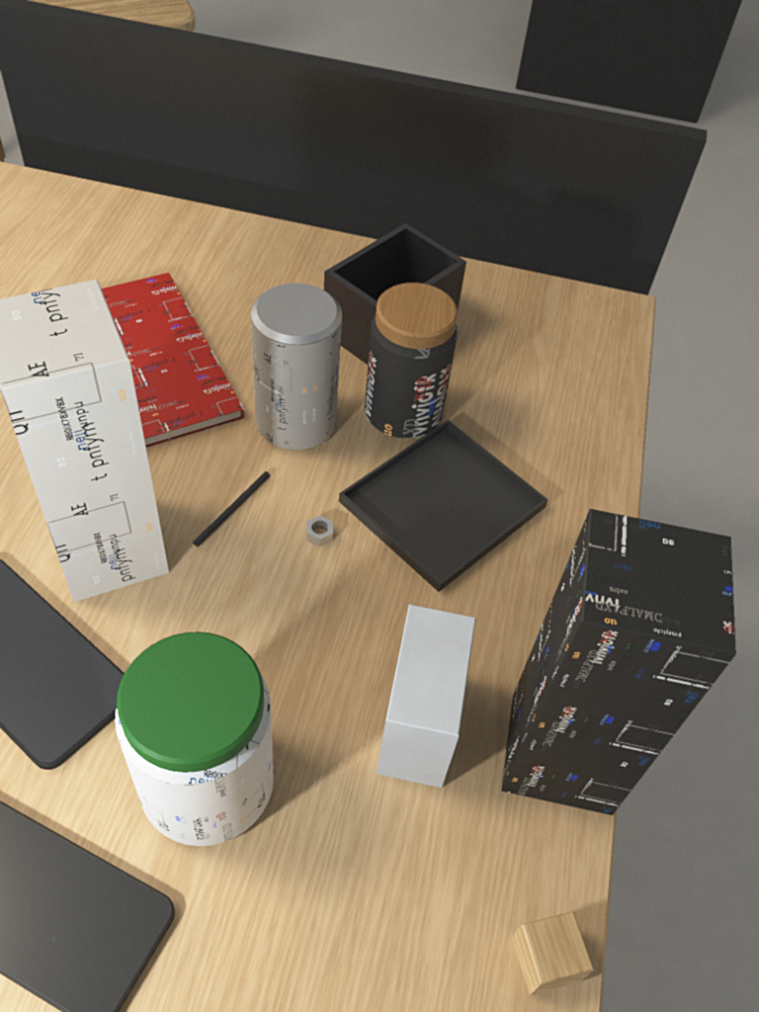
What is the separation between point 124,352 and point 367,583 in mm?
257

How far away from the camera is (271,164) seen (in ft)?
3.360

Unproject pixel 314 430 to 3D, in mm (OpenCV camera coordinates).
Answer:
(-51, -60, 742)

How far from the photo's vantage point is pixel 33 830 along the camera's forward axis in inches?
21.81

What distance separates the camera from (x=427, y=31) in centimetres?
272.4

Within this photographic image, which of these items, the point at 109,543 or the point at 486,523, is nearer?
the point at 109,543

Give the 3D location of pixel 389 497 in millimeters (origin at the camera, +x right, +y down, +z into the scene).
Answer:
(8, -7, 733)

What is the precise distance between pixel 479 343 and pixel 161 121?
45.1cm

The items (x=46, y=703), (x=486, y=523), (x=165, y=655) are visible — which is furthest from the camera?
(x=486, y=523)

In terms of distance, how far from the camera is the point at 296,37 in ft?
8.681

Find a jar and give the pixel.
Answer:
(410, 360)

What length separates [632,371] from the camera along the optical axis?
0.846m

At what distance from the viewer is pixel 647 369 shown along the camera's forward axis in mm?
849

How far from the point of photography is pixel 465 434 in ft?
2.525

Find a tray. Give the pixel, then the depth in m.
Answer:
[443, 503], 0.733 m

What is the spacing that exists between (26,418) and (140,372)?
27.7 centimetres

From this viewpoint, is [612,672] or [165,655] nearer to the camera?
[612,672]

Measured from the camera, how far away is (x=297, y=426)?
2.401 ft

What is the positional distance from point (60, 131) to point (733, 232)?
1.690m
